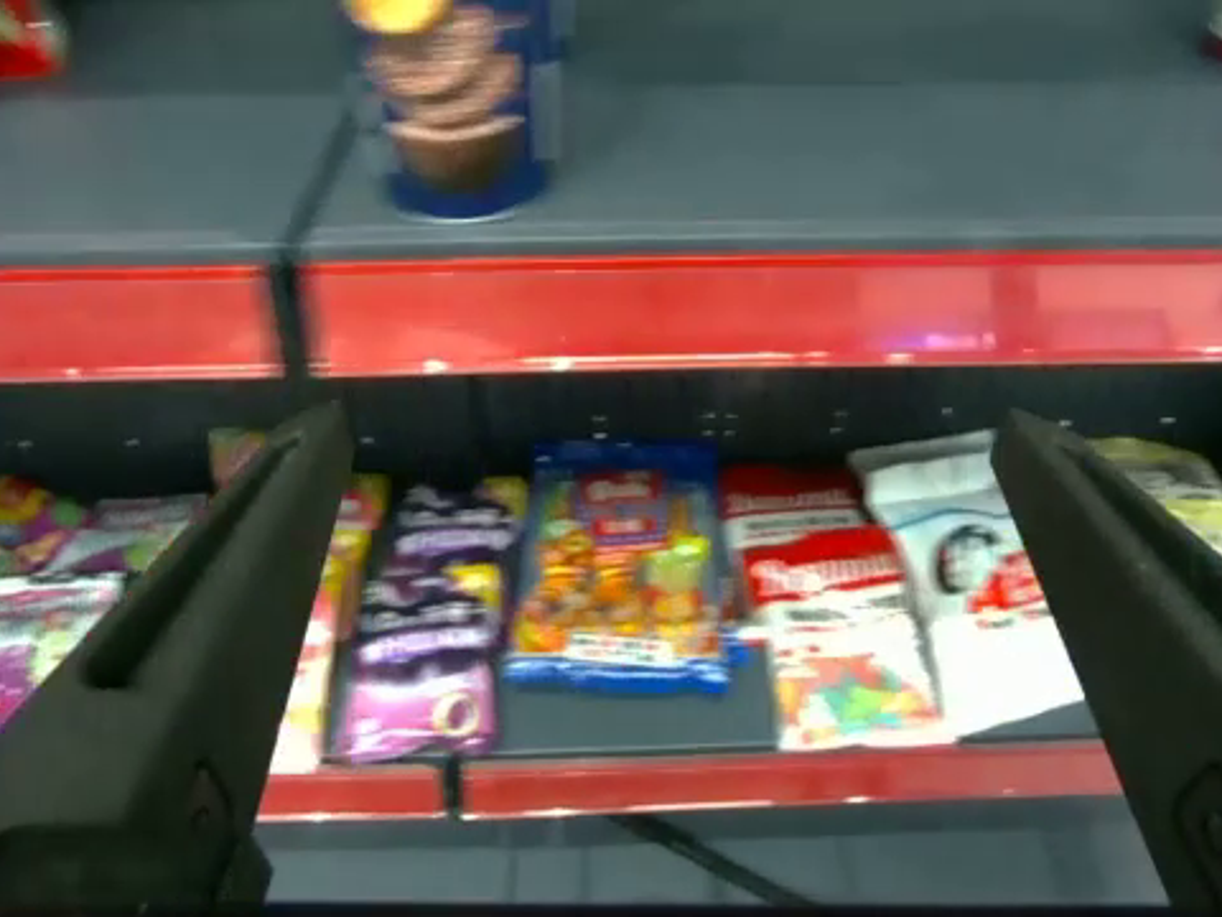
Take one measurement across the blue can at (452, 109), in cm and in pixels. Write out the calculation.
Actual span ≈ 6.5 cm
Edges: (370, 109), (558, 109)
Span in the image = 558 − 370 = 188 px
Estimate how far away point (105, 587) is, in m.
0.637
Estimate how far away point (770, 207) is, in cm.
30.5
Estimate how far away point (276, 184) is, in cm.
32.4
